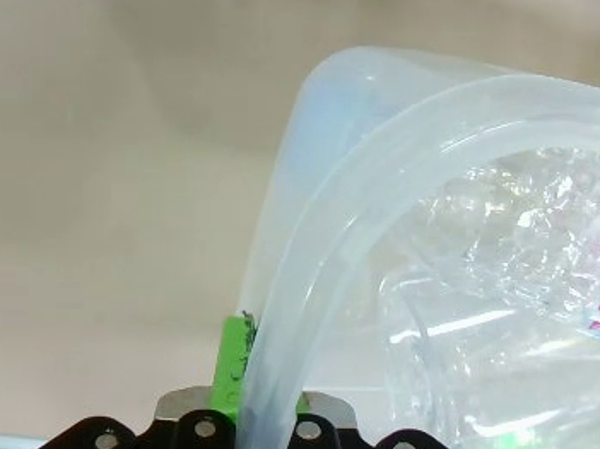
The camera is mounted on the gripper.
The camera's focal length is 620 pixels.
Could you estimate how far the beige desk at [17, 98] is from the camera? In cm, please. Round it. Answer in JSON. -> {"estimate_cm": 27}
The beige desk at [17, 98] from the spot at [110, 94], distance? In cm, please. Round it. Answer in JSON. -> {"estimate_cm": 4}
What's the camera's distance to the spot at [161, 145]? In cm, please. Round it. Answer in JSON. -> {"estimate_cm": 30}
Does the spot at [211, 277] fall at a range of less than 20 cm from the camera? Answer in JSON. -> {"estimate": false}
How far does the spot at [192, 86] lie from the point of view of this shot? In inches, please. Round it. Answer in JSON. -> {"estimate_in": 11}
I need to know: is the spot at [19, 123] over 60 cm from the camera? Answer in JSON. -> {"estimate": false}
